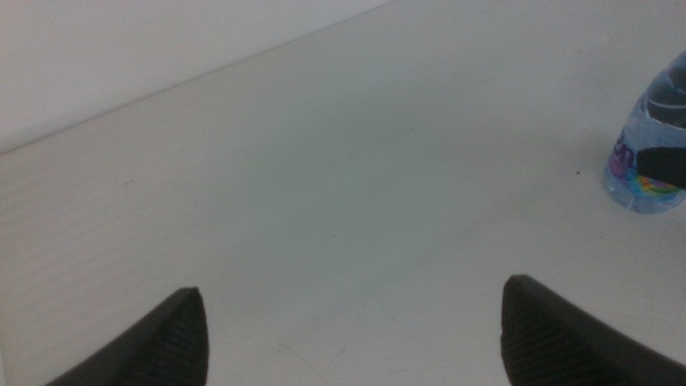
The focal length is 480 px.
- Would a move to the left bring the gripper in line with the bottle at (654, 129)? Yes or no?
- No.
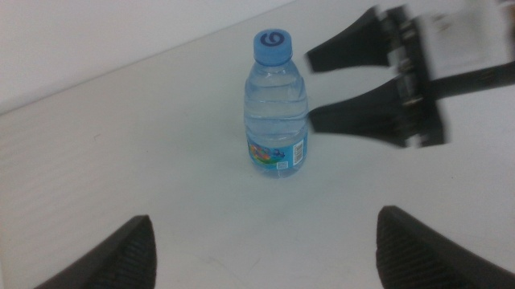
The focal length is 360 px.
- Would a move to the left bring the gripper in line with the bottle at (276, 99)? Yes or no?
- No.
